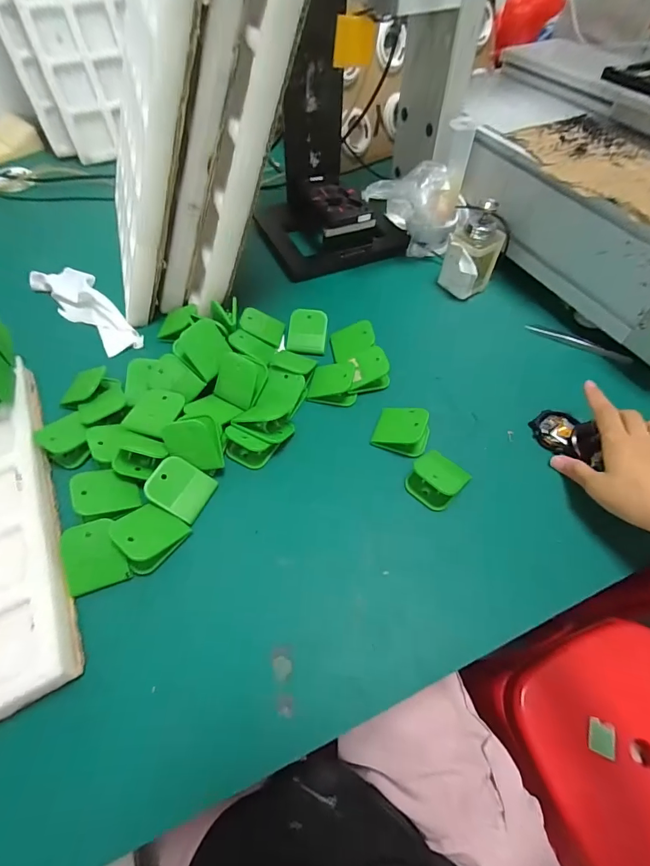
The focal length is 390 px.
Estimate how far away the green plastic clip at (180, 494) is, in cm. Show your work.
Endpoints: (151, 473), (205, 506)
Actual span ≈ 6.0 cm
Apparent span = sqrt((205 - 151)^2 + (506 - 473)^2) = 63 px
Depth = focal length * actual span / apparent span = 390 * 6.0 / 63 = 37.1 cm
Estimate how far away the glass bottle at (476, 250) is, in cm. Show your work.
Endpoints: (492, 200), (458, 300)
Actual span ≈ 14.1 cm
Apparent span = sqrt((492 - 458)^2 + (300 - 200)^2) = 106 px
Depth = focal length * actual span / apparent span = 390 * 14.1 / 106 = 51.9 cm
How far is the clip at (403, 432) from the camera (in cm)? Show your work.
Endpoints: (372, 435), (428, 434)
Actual span ≈ 6.1 cm
Apparent span = sqrt((428 - 372)^2 + (435 - 434)^2) = 56 px
Depth = focal length * actual span / apparent span = 390 * 6.1 / 56 = 42.5 cm
